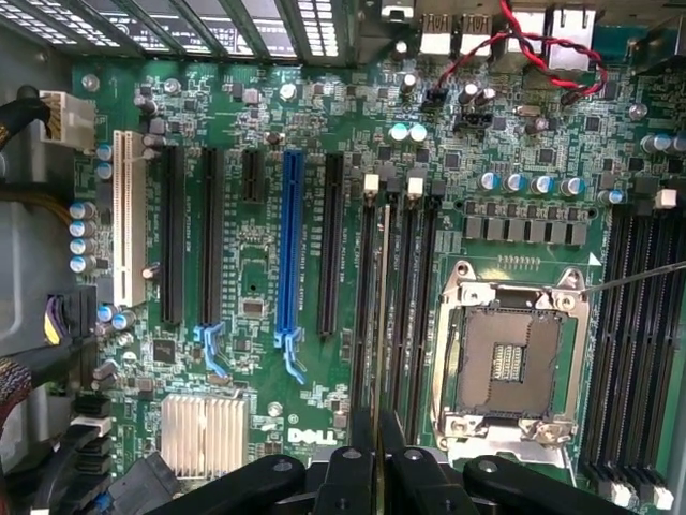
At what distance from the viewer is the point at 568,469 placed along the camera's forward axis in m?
0.21

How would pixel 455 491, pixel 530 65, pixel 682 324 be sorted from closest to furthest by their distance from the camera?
pixel 455 491
pixel 530 65
pixel 682 324

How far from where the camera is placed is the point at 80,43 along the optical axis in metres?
0.20

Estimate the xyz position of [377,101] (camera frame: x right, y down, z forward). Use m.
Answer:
(0.018, -0.080, 0.210)

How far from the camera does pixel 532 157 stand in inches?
8.25

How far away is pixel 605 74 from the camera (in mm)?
203

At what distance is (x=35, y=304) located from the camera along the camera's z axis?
20.5 cm

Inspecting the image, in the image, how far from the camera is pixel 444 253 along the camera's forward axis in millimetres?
217

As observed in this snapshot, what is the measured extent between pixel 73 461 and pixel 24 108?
0.577 ft

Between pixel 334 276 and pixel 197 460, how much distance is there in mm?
125

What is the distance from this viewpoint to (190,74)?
0.691 ft

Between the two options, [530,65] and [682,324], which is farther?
[682,324]

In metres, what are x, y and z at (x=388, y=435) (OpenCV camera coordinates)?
(0.014, 0.052, 0.126)

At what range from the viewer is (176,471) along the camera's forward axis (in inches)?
8.86

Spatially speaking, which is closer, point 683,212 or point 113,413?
point 683,212

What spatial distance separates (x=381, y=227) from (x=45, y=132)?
16.2 cm

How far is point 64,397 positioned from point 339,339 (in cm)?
15.1
